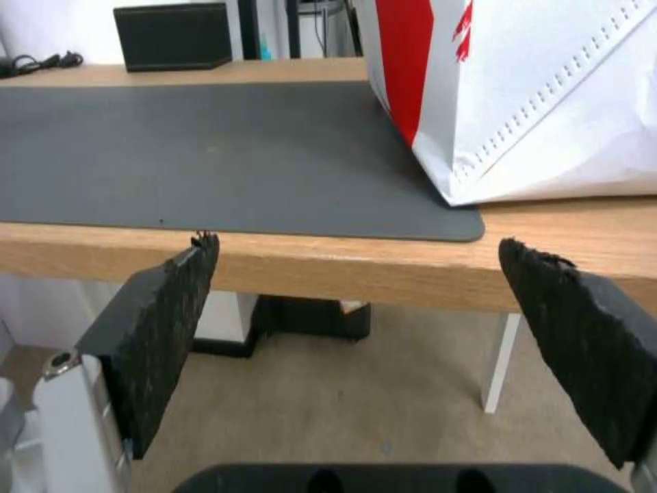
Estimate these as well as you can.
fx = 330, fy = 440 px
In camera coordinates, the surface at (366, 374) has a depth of 114.0 cm.
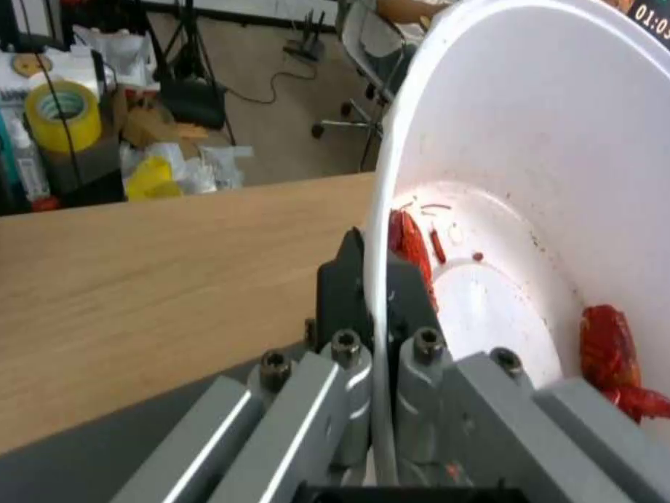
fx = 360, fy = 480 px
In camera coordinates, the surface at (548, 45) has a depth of 18.3 cm.
